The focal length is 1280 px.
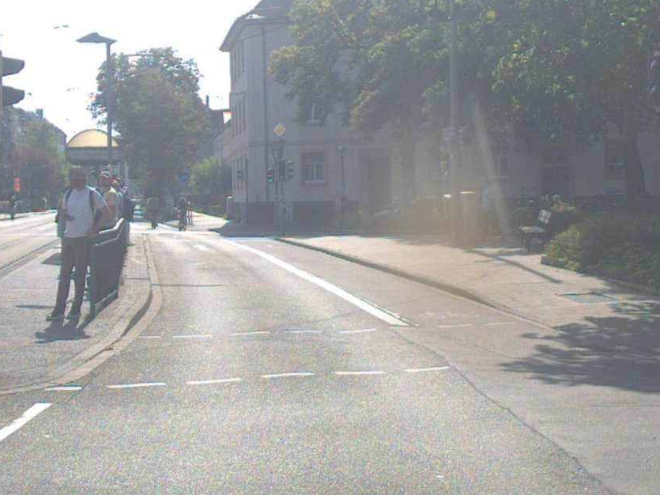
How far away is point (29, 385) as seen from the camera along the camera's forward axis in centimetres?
1044

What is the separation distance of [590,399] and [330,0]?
48553mm

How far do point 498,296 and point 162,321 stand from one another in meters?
5.69

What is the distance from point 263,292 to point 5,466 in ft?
43.7

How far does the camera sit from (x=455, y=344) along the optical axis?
13714 mm

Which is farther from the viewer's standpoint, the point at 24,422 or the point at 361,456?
the point at 24,422

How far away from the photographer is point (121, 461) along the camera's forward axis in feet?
24.8

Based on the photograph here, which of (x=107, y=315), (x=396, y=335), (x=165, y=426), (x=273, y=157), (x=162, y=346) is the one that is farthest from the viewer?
(x=273, y=157)

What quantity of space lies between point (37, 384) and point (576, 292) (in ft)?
37.0

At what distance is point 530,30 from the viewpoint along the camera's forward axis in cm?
2096

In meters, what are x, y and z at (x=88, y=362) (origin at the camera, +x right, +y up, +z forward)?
(-2.25, -1.02, 11.86)

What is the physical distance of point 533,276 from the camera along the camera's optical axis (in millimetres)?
22239

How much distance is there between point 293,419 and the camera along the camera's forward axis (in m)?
8.83

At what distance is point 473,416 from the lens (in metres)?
9.05

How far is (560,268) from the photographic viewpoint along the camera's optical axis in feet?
76.3

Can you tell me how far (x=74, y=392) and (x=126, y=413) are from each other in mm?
1206

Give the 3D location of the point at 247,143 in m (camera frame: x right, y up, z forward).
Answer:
(-4.36, 5.26, 67.33)

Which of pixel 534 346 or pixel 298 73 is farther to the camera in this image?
pixel 298 73

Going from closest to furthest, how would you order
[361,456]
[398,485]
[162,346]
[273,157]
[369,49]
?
[398,485]
[361,456]
[162,346]
[369,49]
[273,157]

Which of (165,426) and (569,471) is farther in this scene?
(165,426)

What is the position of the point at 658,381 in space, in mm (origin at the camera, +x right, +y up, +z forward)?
(2656, -1033, 10467)

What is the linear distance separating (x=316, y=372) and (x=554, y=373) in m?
2.13

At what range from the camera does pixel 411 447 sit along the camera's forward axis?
7940 mm
